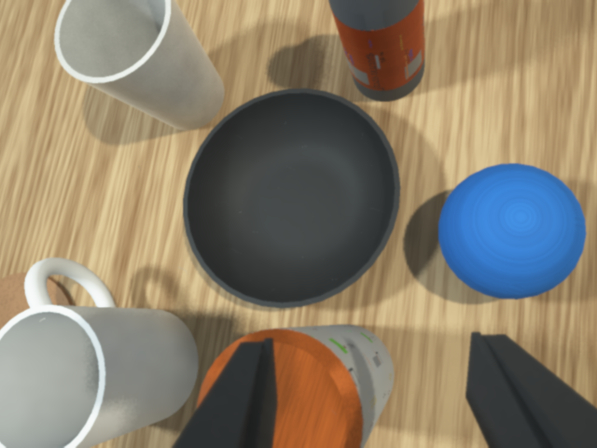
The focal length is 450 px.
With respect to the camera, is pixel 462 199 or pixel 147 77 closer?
pixel 462 199

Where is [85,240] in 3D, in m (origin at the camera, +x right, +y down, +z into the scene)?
(-0.151, 0.012, 0.328)

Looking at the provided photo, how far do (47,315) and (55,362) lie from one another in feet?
0.15

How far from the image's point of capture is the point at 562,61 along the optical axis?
0.855 ft

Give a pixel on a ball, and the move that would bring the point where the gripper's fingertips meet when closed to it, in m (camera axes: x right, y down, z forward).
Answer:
(511, 231), offset (0.076, -0.027, 0.094)

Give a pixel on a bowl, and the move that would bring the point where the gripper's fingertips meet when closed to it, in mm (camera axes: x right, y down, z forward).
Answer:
[291, 198], offset (-20, -46, 192)

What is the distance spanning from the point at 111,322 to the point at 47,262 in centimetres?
5.9

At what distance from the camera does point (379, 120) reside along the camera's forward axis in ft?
0.93

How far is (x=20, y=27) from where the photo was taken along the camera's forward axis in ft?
1.28

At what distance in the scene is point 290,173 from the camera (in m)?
0.29

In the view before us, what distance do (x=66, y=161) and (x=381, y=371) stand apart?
0.28 metres

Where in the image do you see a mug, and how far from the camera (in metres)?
(62,373), 0.269 metres

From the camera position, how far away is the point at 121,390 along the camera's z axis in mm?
216

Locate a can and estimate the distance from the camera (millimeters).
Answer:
(323, 384), 131 millimeters

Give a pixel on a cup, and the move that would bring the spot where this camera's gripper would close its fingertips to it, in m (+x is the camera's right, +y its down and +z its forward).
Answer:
(123, 40), offset (-0.126, -0.146, 0.196)

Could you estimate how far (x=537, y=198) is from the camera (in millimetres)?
189

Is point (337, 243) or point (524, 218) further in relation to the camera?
point (337, 243)

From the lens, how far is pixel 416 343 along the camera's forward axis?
0.826 feet

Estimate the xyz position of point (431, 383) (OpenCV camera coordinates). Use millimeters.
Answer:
(74, 88, 246)

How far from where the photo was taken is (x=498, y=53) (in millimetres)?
272

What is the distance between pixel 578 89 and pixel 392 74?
110 millimetres

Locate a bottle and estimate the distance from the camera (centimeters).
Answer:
(382,45), 22.7 centimeters
